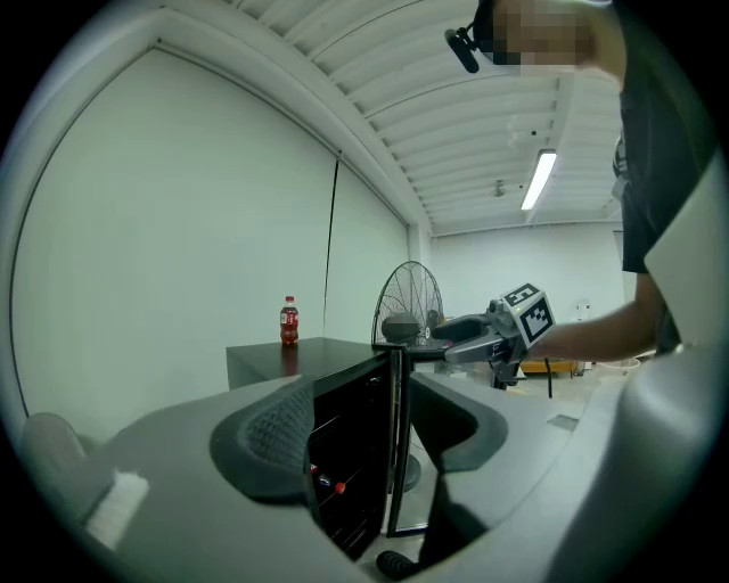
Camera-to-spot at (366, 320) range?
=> 1.64 metres or so.
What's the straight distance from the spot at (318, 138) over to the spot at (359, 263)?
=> Close to 1.15 metres.
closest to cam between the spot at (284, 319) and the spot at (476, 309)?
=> The spot at (284, 319).
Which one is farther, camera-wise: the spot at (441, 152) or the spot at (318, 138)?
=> The spot at (441, 152), it's more distant.
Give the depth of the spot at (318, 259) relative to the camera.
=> Its depth is about 1.16 metres.
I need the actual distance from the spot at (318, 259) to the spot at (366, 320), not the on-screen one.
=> Approximately 0.78 metres.
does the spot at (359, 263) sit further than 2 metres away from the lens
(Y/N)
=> N.
